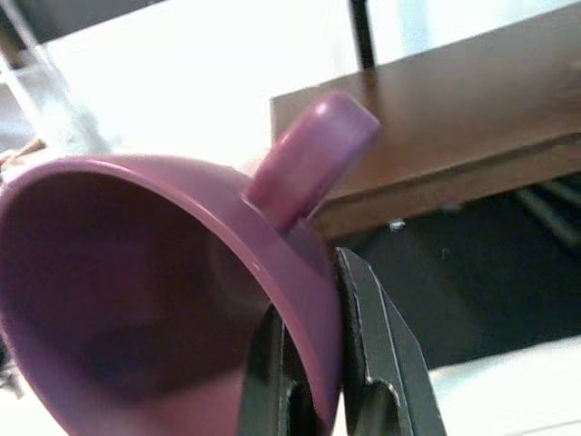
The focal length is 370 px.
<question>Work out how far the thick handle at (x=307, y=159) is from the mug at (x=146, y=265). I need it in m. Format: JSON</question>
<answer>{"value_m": 0.070}</answer>
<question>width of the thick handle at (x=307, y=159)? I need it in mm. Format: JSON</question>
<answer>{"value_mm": 12}</answer>
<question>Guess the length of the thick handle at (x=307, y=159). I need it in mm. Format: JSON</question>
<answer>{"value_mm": 26}</answer>
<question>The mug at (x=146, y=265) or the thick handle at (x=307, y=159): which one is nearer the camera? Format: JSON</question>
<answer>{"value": "thick handle"}</answer>
